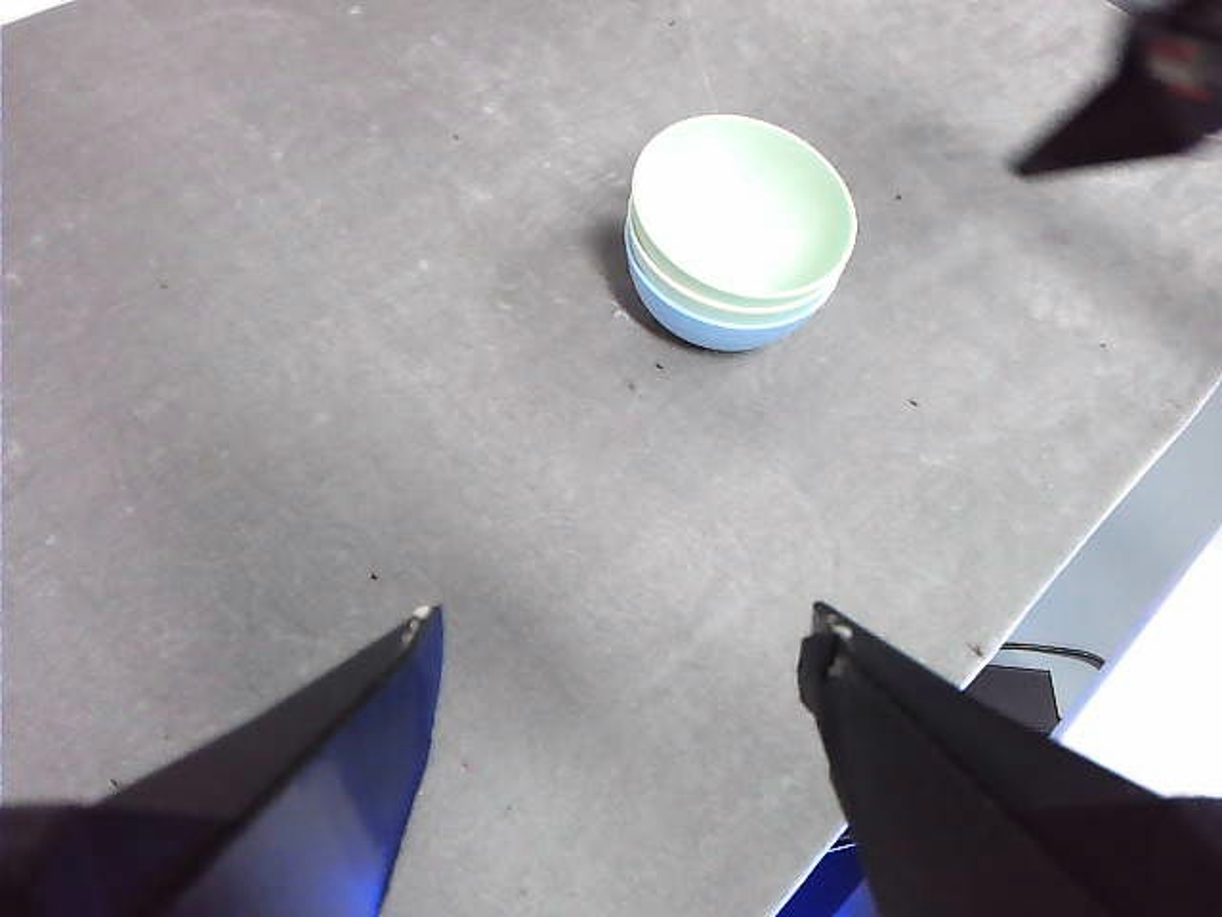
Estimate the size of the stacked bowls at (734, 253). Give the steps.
Physical size ≈ 15.3 cm
Edge pixels: (715, 350), (760, 122)
Size in the image = √((760 - 715)² + (350 - 122)²) = 232 px
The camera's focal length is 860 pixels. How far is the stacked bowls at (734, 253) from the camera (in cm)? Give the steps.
Distance = focal length · physical size / size in the image = 860 · 15.3 / 232 = 56.7 cm
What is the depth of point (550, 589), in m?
0.472
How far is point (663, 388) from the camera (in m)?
0.548
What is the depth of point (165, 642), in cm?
43.5
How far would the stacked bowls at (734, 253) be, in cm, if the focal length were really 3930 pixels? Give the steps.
Distance = focal length · physical size / size in the image = 3930 · 15.3 / 232 = 259.2 cm
